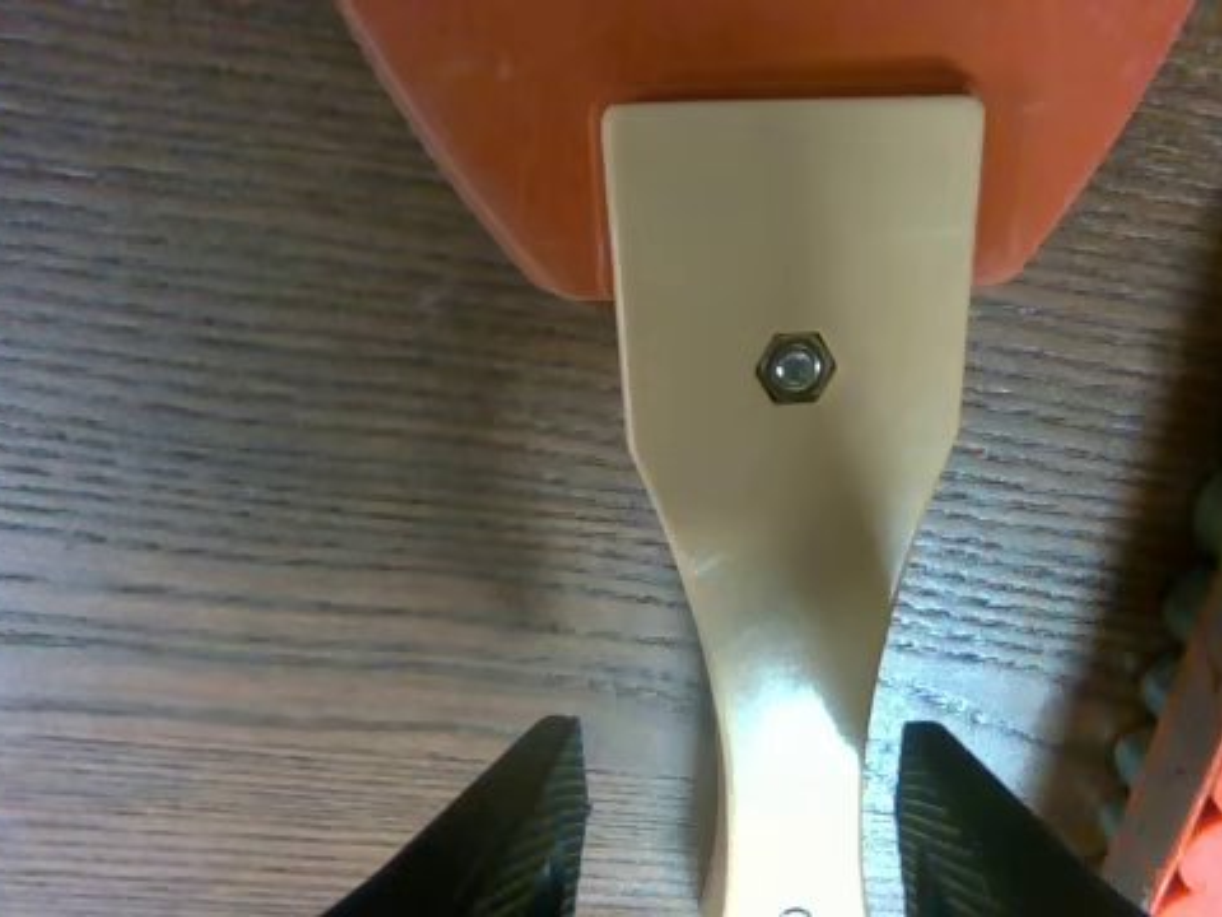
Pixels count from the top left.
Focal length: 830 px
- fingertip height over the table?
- 0.8 inches
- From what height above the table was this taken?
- 3.7 inches
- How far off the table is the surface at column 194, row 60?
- 0.0 inches
